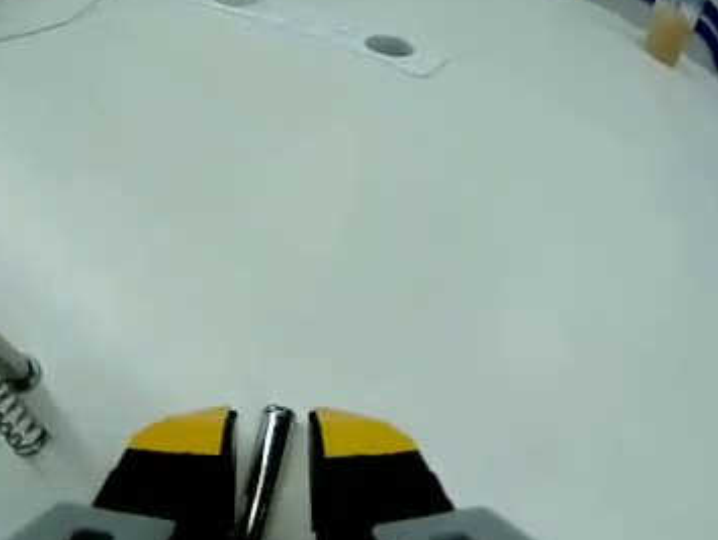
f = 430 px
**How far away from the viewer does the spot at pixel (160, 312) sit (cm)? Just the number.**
15.8

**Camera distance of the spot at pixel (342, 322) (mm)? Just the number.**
169

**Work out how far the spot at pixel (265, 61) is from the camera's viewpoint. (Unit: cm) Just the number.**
28.1

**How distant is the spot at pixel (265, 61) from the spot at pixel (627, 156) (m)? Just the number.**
0.292

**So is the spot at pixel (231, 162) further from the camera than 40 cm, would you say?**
No.

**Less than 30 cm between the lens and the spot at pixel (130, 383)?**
Yes.

